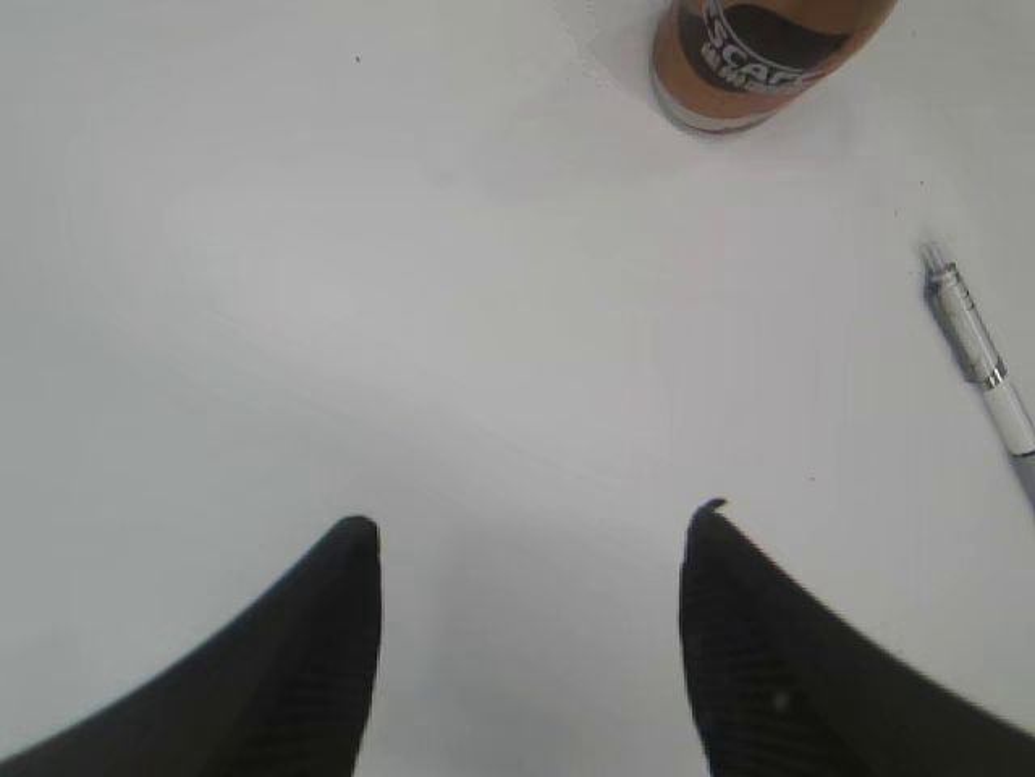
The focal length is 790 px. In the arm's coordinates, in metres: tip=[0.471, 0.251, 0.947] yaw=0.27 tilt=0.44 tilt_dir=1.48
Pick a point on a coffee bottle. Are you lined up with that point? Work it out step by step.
Coffee bottle: pixel (731, 60)
Spot straight below the gripper: (446, 463)
Error right in the image ≈ 0.086 m
Error up in the image ≈ 0.135 m
Image right, in the arm's axes = (cos(yaw), sin(yaw)) = (cos(0.27), sin(0.27)) = (0.964, 0.267)
Image up, in the arm's axes = (-sin(yaw), cos(yaw)) = (-0.267, 0.964)
Move = error right × image right + error up × image up = 0.086 × (0.964, 0.267) + 0.135 × (-0.267, 0.964) = (0.047, 0.153) m
Goal = tip + move = (0.471, 0.251) + (0.047, 0.153) = (0.518, 0.404) m
Distance to move = √(0.047² + 0.153²) = 0.160 m
Lined up (within 0.02 m)? 0.160 ≥ 0.02, so no
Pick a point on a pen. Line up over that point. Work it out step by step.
Pen: pixel (950, 300)
Spot straight below the gripper: (446, 463)
Error right in the image ≈ 0.202 m
Error up in the image ≈ 0.067 m
Image right, in the arm's axes = (cos(yaw), sin(yaw)) = (cos(0.27), sin(0.27)) = (0.964, 0.267)
Image up, in the arm's axes = (-sin(yaw), cos(yaw)) = (-0.267, 0.964)
Move = error right × image right + error up × image up = 0.202 × (0.964, 0.267) + 0.067 × (-0.267, 0.964) = (0.177, 0.119) m
Goal = tip + move = (0.471, 0.251) + (0.177, 0.119) = (0.648, 0.370) m
Distance to move = √(0.177² + 0.119²) = 0.213 m
Already lined up (within 0.02 m)? 0.213 ≥ 0.02, so no
